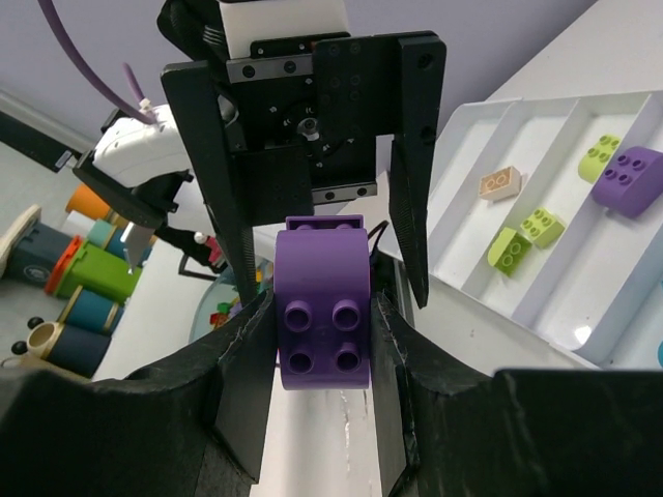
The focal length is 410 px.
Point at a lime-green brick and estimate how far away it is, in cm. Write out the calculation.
Position in the image: (510, 247)
Edge pixels: (496, 267), (519, 234)
Size in pixels = √((519 - 496)² + (267 - 234)²) = 40 px
Actual size ≈ 4.5 cm
Distance = focal length · actual size / size in pixels = 410 · 4.5 / 40 = 46.1 cm
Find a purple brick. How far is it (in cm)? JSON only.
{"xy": [321, 261], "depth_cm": 13.6}
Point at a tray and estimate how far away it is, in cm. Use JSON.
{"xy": [578, 290], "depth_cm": 39.3}
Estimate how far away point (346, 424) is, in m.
0.587
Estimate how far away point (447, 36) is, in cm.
65.7
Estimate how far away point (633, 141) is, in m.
0.398
